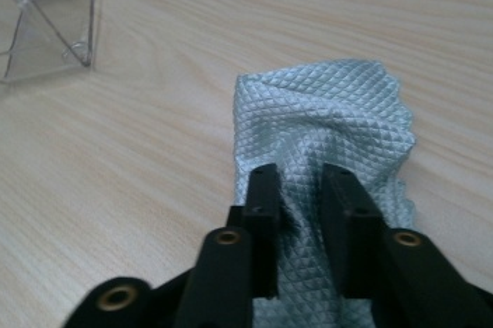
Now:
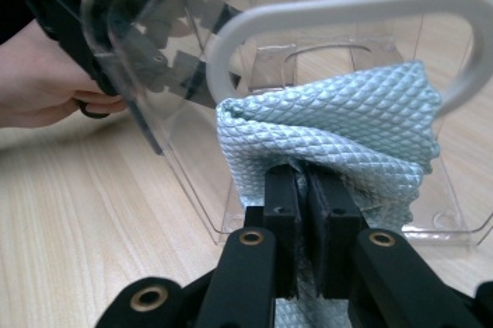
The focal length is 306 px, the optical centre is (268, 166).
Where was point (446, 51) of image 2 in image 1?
out of view
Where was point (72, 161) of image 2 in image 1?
out of view
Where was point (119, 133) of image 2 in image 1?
out of view
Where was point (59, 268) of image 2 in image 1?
out of view
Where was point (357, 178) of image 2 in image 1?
moved
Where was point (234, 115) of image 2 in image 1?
moved
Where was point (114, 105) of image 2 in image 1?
out of view
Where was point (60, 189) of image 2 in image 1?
out of view
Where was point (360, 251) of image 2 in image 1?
on the gripper
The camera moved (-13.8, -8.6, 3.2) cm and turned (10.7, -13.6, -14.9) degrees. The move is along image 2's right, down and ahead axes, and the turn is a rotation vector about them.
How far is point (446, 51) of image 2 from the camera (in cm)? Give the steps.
Match in image 1: out of view, so can't triangulate
Depth ≈ 29.5 cm
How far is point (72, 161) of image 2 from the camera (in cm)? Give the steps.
Match in image 1: out of view, so can't triangulate
Depth ≈ 25.4 cm
